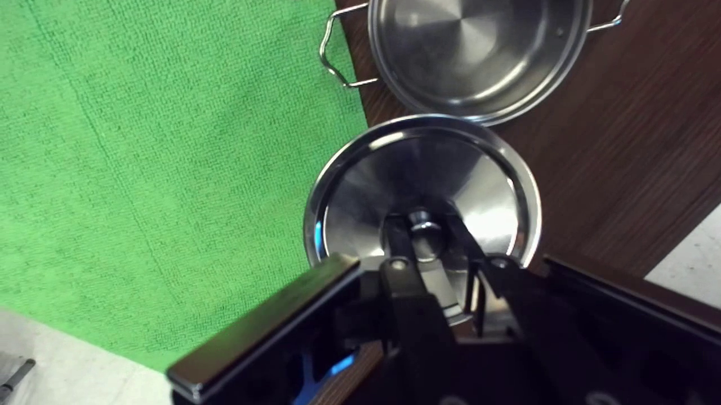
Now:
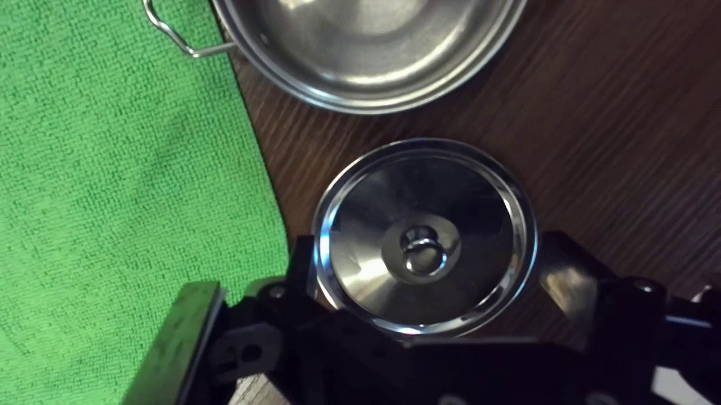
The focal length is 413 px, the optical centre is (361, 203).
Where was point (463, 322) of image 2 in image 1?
hidden
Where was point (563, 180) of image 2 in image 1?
[583, 167]
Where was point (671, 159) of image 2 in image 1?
[656, 151]
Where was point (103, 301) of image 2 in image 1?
[244, 261]
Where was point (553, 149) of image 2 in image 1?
[578, 146]
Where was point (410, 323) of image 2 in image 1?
hidden
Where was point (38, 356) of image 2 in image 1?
[188, 305]
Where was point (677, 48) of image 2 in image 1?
[662, 78]
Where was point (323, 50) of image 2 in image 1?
[427, 80]
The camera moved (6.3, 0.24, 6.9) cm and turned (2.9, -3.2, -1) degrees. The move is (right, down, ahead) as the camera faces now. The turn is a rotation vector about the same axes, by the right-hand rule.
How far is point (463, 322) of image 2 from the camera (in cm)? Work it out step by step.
Same point in image 1: hidden, so can't triangulate
Depth by eye ≈ 19.0 cm
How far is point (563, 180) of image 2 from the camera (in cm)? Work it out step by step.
Same point in image 1: (583, 167)
Lens distortion: small
Without the rotation = (583, 167) rotated by (-2.9, 3.2, 1) degrees = (613, 191)
Disparity in x = 613 - 563 = 50 px
Pixels from centre = 613 - 361 = 252 px
Depth = (focal length * move right - pixels from centre * move ahead) / disparity = (413 * 6.3 - 252 * 6.9) / 50 = (2601.9 - 1738.8) / 50 = 863.1 / 50 = 17.3 cm
